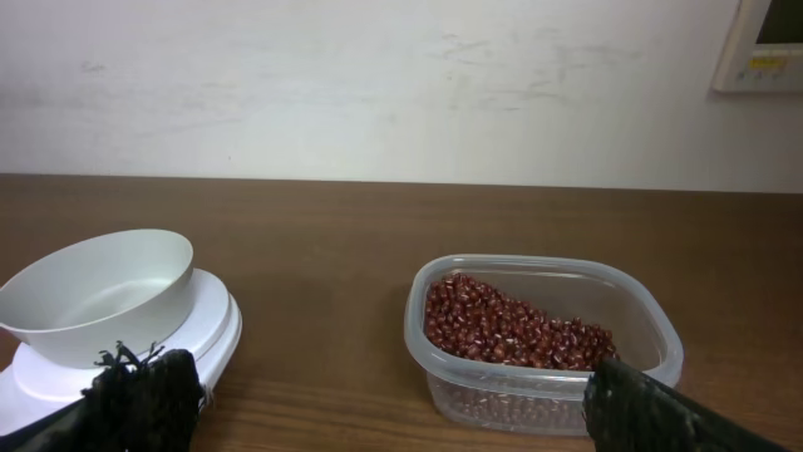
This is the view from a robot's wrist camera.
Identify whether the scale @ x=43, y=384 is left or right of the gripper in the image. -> left
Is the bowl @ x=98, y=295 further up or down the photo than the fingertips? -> up
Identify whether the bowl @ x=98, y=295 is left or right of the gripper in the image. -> left
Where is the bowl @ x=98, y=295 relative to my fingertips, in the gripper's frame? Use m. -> left 0.245 m, down 0.118 m, forward 0.202 m
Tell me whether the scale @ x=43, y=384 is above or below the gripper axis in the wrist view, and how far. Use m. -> down 0.135 m
